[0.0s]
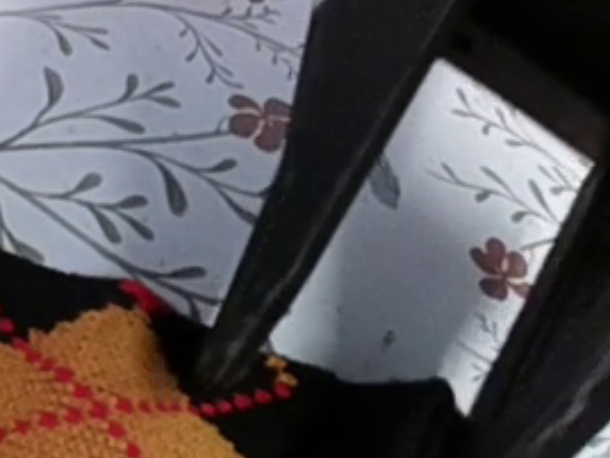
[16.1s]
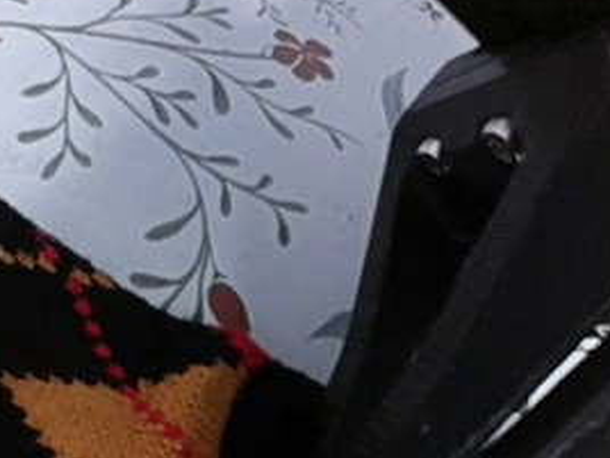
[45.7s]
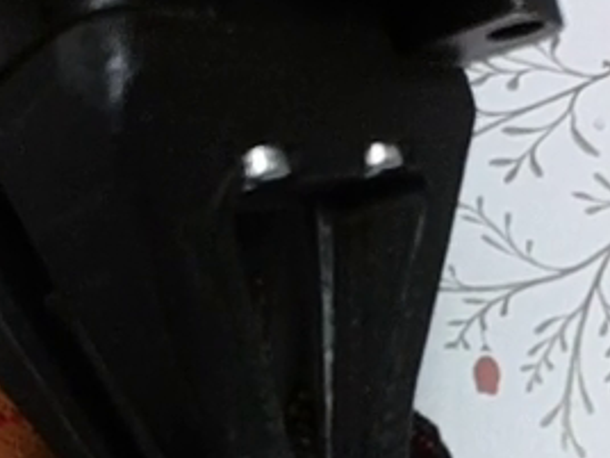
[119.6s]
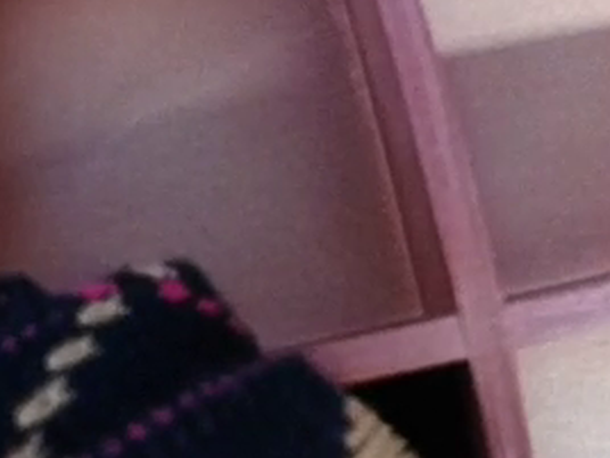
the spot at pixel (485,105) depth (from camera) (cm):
12
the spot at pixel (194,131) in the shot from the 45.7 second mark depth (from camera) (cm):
7
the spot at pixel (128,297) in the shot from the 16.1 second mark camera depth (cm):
11
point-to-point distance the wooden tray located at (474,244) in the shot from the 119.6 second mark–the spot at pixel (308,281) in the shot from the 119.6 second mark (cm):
5
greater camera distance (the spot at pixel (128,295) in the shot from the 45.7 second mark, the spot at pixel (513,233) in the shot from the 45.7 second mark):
spot at pixel (513,233) in the shot from the 45.7 second mark
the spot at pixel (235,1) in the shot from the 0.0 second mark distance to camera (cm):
19
